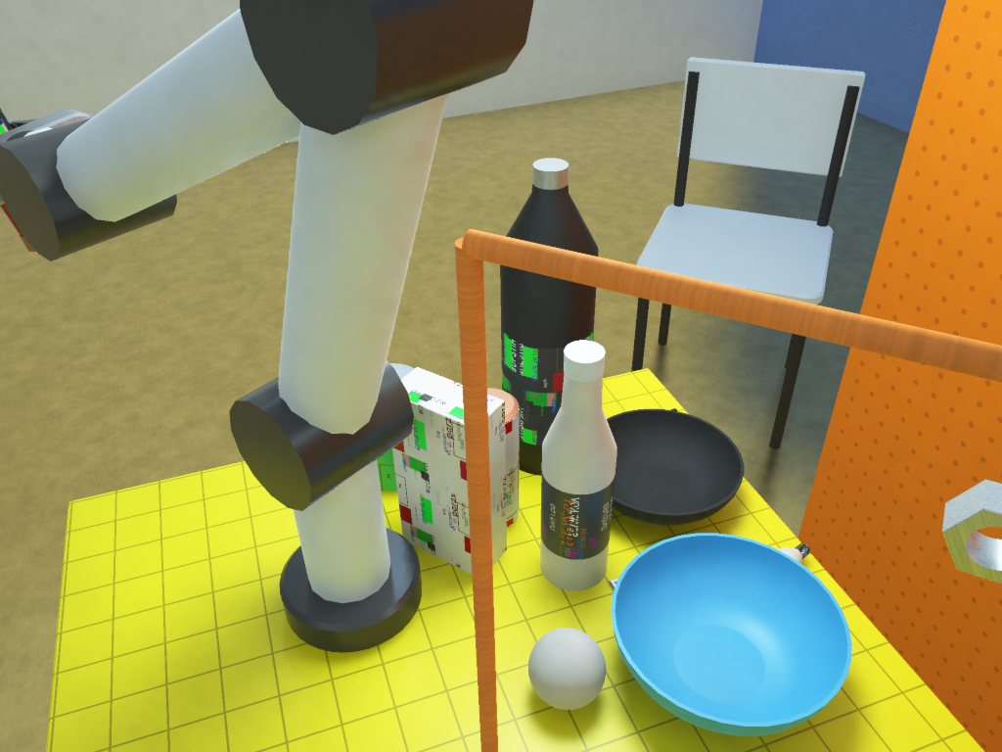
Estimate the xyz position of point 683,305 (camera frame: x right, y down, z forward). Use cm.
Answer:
(5.3, -2.0, 24.3)

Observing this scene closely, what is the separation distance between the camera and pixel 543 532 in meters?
0.710

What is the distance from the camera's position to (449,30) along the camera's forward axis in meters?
0.351

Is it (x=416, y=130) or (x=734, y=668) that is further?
(x=734, y=668)

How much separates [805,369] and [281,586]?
2078 mm

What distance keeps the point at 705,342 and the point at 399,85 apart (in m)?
2.338

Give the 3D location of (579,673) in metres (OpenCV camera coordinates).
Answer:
(0.057, 0.214, 0.601)

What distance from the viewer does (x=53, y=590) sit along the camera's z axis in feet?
5.991

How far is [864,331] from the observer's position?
0.221 metres

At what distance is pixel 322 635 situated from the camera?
0.664 metres

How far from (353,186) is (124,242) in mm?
3141

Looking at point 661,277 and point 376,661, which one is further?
point 376,661

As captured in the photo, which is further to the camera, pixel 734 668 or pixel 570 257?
pixel 734 668

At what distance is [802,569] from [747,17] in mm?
4756

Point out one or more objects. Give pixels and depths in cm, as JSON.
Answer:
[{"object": "box", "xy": [444, 471], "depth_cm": 68.6}, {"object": "bowl", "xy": [730, 634], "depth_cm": 68.2}]

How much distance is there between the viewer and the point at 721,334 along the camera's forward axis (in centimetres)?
261.9

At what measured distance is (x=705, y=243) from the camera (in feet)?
6.965

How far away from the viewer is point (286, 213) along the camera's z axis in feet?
11.132
